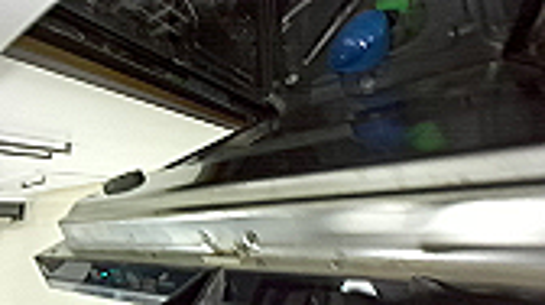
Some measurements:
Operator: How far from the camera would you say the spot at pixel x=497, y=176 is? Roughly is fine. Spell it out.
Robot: sixteen centimetres
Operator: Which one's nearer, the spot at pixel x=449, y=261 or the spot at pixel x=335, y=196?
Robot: the spot at pixel x=449, y=261
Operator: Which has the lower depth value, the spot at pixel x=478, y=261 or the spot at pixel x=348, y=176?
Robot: the spot at pixel x=478, y=261
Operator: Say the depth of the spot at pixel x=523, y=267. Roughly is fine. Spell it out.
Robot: fourteen centimetres
